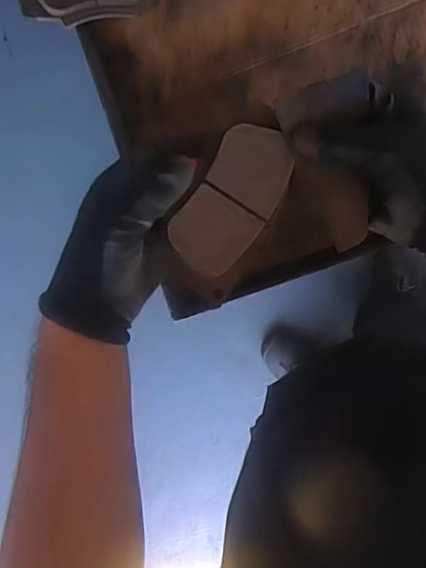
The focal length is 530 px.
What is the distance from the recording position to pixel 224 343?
56.15 inches

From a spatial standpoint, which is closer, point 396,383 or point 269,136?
point 269,136

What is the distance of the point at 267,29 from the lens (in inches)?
20.22

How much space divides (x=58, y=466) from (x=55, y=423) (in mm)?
29

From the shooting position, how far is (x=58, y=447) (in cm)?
36.4

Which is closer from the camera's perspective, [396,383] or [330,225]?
[330,225]

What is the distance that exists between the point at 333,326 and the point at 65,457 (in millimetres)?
942

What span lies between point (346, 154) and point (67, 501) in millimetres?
294

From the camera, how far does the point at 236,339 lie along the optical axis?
142.0cm

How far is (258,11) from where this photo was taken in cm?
51.3

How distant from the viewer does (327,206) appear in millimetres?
347

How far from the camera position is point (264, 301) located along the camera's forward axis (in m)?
1.38

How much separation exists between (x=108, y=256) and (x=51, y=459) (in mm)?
145

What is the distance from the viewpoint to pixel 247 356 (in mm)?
1417

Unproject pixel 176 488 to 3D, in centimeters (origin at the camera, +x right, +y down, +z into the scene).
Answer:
(-9.8, 54.9, 143.9)

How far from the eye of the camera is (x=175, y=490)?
143.5 cm

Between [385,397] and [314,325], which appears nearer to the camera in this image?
[385,397]

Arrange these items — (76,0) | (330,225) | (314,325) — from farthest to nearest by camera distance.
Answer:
(314,325)
(76,0)
(330,225)

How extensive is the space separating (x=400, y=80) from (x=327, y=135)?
0.21 metres

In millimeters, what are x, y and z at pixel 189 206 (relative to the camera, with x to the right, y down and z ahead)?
(-15, -52, 355)

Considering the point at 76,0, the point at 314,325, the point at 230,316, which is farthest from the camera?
the point at 230,316

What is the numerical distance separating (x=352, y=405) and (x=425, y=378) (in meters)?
0.07

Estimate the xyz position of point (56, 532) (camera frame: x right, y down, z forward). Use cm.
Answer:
(-10.3, 16.4, 35.7)
